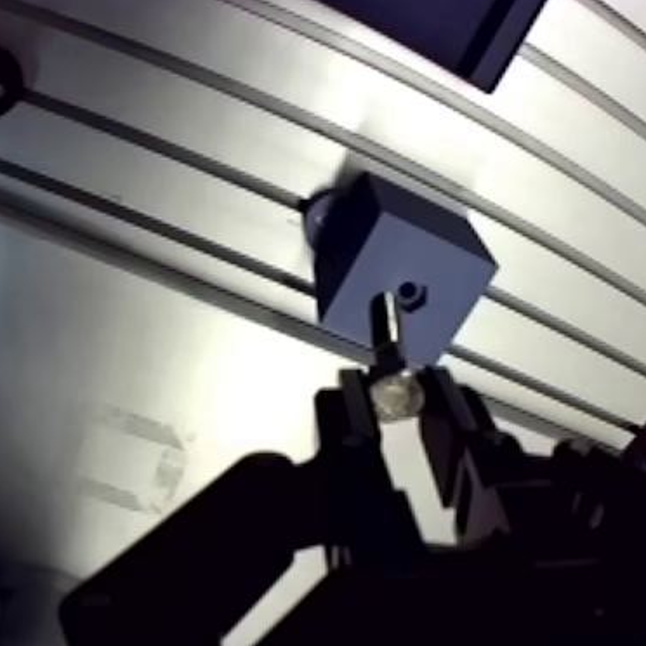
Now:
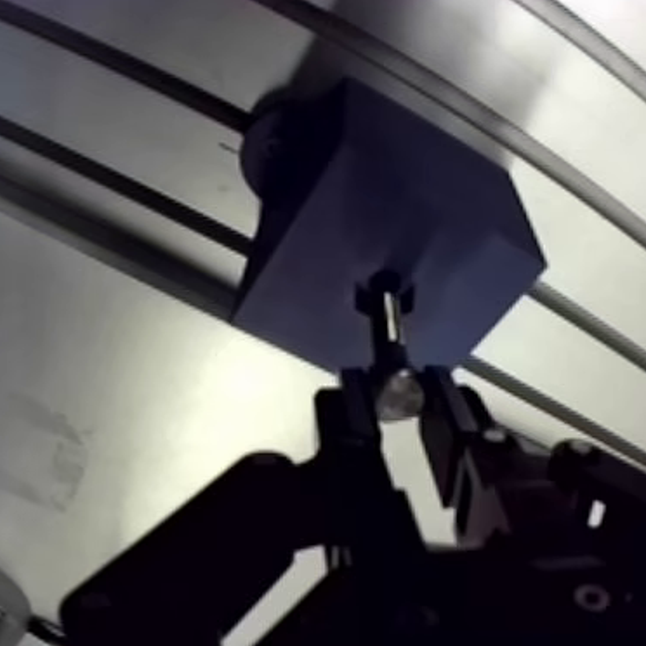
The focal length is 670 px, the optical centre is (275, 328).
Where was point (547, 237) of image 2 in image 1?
[497, 258]
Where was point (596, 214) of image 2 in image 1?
[527, 239]
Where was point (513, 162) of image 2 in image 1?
[469, 212]
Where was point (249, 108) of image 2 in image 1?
[306, 196]
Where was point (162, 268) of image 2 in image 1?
[249, 307]
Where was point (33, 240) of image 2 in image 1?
[160, 294]
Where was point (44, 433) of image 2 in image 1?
[153, 446]
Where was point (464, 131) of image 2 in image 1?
[439, 197]
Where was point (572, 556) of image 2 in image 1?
on the gripper
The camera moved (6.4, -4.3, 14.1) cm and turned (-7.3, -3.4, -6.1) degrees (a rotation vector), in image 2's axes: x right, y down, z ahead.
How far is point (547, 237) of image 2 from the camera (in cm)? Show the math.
Same point in image 1: (497, 258)
Lens distortion: too large to triangulate
Depth by eye ≈ 26.1 cm
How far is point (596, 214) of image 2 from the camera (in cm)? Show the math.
Same point in image 1: (527, 239)
Lens distortion: too large to triangulate
Depth by eye ≈ 25.1 cm
